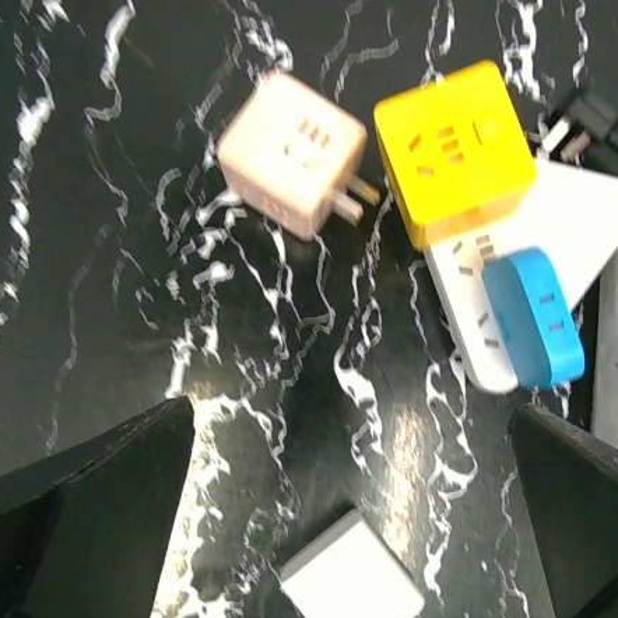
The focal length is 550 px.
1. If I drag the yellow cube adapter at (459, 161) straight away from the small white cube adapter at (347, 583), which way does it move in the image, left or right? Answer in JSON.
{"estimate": "right"}
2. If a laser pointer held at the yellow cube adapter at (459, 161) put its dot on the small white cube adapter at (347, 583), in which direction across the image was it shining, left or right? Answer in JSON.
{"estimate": "left"}
